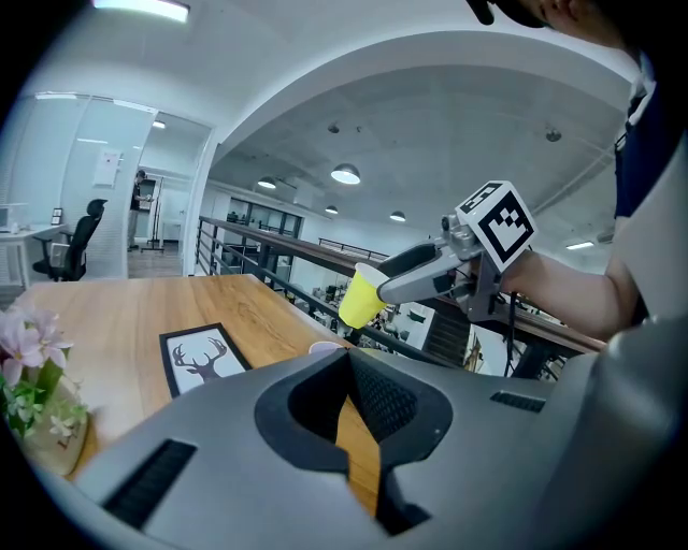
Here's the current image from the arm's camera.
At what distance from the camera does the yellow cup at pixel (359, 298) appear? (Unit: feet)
Close to 0.7 feet.
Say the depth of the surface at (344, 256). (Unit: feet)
About 2.0 feet.
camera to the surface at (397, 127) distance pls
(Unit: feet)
Close to 7.7 feet.
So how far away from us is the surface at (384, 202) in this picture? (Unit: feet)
It's roughly 18.2 feet from the lens.
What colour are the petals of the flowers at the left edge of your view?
Pale pink
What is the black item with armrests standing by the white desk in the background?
An office chair
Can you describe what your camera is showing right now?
A wooden table with a framed deer picture and a pot of flowers stands by a railing in a bright office, while a person's arm at the right works a gripper with a marker cube on it that holds a yellow cup.
